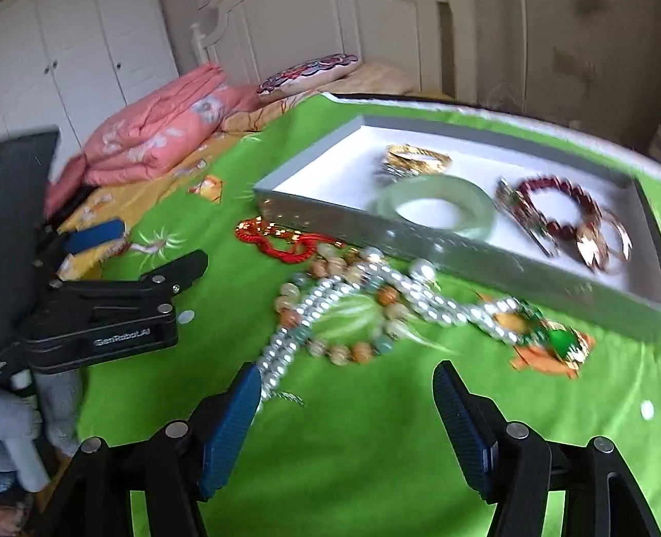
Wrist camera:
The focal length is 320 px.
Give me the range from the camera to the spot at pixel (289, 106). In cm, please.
About 87.6 cm from the camera.
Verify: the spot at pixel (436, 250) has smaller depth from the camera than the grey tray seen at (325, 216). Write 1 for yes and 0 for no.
1
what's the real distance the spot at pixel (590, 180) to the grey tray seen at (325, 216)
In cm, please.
I'd say 24.4 cm.
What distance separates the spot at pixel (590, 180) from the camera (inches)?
I'd estimate 8.1 in.
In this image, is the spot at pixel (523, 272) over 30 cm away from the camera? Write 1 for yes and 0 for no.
0
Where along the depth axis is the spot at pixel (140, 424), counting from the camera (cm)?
It's roughly 13.8 cm from the lens.
